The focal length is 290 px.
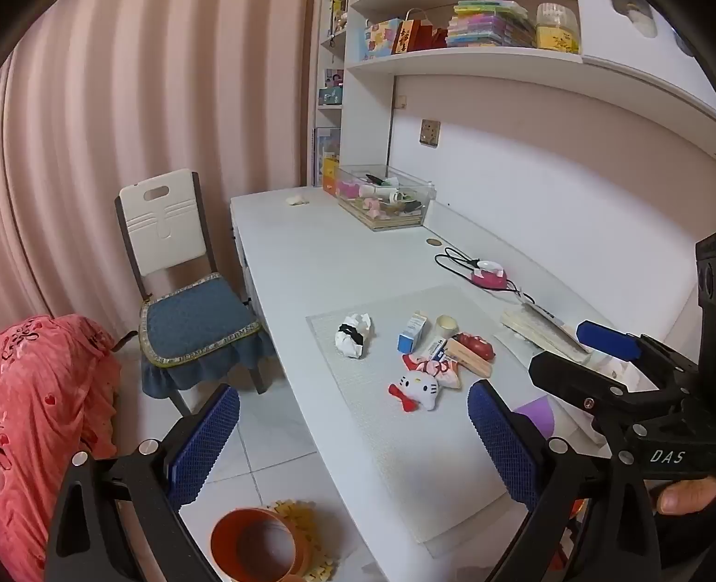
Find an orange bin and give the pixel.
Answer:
[257, 549]

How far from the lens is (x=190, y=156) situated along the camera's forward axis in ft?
3.02

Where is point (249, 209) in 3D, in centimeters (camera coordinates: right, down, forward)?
(-37.5, -29.1, 92.2)

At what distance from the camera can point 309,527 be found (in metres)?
0.63

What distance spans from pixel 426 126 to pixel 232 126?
2.487 ft

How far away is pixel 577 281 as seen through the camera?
0.47 m

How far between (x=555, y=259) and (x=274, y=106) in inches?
44.48

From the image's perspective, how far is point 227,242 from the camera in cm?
122.1

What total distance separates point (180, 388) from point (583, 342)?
101.6 cm

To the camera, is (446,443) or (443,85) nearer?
(446,443)

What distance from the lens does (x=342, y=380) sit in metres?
0.39

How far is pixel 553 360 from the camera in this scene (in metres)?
0.11

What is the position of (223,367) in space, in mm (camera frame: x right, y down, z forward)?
(-452, 253, 858)

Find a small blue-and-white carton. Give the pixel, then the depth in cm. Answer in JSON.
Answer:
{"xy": [412, 334], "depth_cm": 42.4}

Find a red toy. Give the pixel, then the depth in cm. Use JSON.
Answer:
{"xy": [477, 345], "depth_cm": 42.2}

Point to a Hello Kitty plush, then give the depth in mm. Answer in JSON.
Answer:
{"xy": [418, 390], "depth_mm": 346}

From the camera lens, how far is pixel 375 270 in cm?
63.0

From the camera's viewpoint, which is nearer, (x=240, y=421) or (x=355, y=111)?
(x=355, y=111)

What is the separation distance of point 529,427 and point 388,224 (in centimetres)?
78.5

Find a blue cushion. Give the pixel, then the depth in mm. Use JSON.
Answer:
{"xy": [187, 317], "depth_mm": 854}

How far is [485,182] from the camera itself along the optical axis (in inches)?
25.19

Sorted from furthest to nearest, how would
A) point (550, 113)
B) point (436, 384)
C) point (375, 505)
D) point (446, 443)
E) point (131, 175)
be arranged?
point (131, 175), point (550, 113), point (436, 384), point (446, 443), point (375, 505)

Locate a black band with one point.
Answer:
[354,336]
